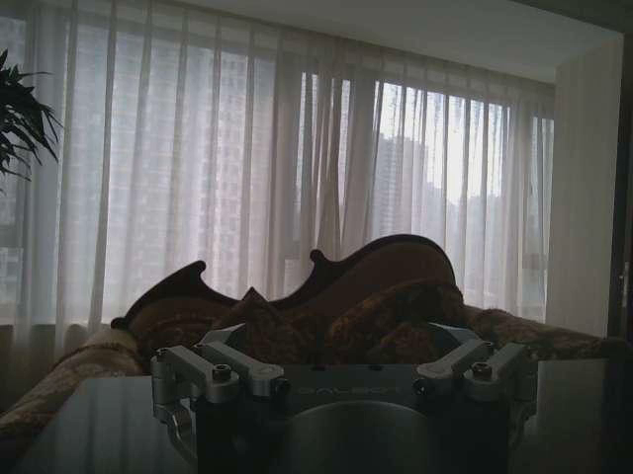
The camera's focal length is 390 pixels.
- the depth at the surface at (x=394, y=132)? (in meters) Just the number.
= 2.70
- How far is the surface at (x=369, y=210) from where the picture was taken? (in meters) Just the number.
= 2.65
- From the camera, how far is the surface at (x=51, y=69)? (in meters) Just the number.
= 2.08
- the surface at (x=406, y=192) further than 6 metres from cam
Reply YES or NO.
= NO
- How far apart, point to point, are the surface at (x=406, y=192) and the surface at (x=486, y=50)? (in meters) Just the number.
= 0.99
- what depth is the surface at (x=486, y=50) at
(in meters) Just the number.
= 2.36
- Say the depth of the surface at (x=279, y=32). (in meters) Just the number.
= 2.43
